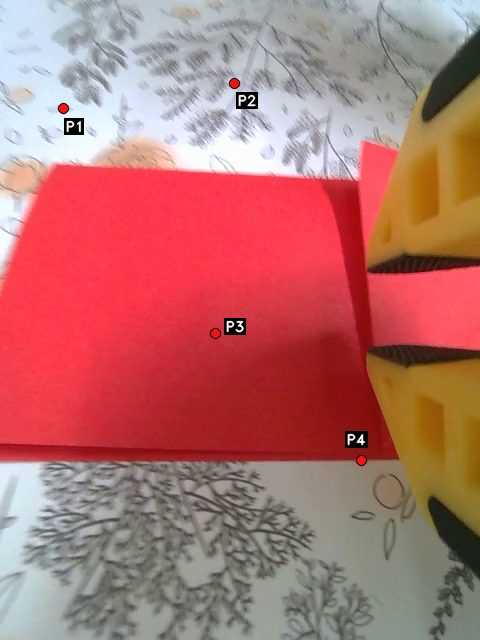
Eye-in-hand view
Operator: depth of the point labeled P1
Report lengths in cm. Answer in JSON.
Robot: {"answer_cm": 15.2}
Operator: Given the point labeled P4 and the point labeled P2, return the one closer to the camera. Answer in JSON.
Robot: {"answer": "point labeled P4"}
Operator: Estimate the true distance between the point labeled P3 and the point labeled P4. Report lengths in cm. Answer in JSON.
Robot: {"answer_cm": 4.8}
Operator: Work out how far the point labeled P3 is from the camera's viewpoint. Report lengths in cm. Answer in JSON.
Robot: {"answer_cm": 10.6}
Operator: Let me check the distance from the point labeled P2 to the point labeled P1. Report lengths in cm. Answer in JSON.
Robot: {"answer_cm": 7.2}
